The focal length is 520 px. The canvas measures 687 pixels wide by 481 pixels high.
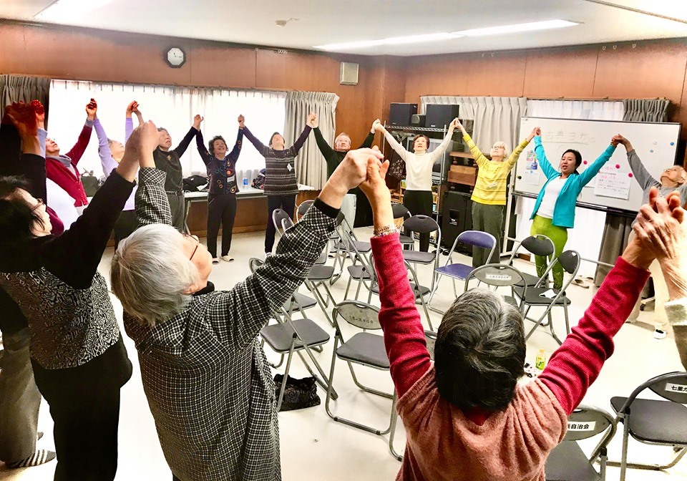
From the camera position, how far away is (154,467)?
2672mm

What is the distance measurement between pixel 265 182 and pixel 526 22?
11.2ft

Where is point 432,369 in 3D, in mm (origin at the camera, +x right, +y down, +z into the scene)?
(183, 266, 1062)

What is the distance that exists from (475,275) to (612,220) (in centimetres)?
267

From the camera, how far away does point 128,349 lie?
3.94 metres

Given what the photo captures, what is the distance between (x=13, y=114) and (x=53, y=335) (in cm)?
83

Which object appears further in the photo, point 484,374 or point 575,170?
point 575,170

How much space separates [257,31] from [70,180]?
9.95 ft

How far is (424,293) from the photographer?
4355 mm

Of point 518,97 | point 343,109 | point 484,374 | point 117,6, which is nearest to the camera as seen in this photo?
point 484,374

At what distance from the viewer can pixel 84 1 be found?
4.29m

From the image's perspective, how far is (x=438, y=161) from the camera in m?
7.39

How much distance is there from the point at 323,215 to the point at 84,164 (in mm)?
5967

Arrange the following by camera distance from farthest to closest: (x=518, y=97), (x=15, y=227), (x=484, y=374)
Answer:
(x=518, y=97) → (x=15, y=227) → (x=484, y=374)

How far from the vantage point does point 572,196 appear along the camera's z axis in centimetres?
487

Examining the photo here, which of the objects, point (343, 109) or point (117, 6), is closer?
point (117, 6)

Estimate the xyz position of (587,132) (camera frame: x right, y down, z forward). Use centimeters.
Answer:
(279, -124, 589)

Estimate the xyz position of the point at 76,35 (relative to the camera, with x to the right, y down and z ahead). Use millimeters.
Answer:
(-3117, -2398, 6039)

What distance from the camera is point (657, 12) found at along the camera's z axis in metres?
3.85

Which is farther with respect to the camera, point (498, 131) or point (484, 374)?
point (498, 131)

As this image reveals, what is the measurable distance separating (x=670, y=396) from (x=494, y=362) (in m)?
2.01

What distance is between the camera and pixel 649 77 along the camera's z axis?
5.52 m

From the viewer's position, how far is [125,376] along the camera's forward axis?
1885 millimetres
